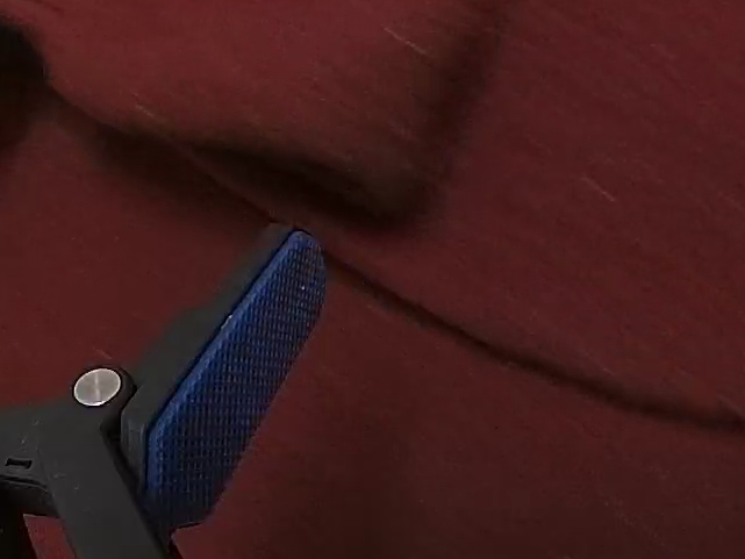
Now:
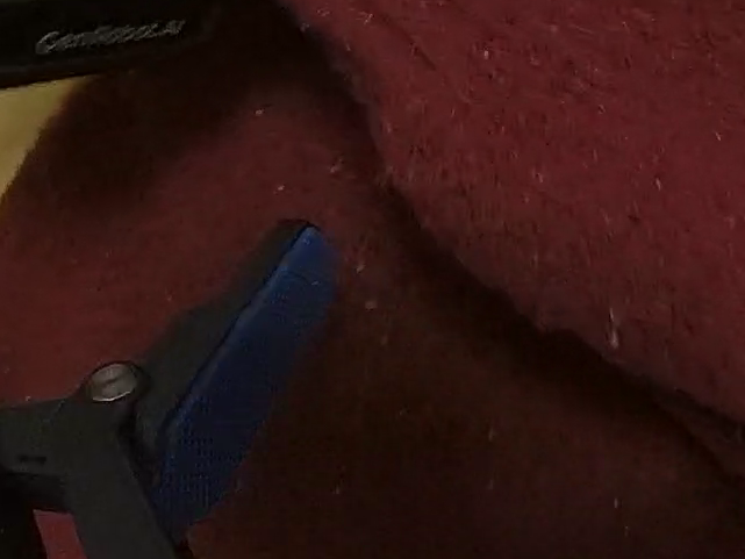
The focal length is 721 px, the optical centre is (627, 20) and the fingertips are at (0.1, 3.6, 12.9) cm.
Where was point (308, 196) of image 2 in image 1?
[75, 165]
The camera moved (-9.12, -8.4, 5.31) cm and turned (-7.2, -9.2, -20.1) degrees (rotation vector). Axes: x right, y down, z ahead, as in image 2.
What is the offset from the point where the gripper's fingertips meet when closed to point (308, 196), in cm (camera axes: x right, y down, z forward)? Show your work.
Same point in image 1: (75, 165)
Lens distortion: too large to triangulate
Depth ≈ 14.3 cm
Right of the camera ≈ -7.0 cm
Down from the camera ≈ 3.9 cm
From the fingertips = (right, down, depth) - fingertips = (-7.0, 3.9, 14.3) - (0.1, 3.6, 12.9) = (-7.1, 0.3, 1.4) cm
Between the fingers? no
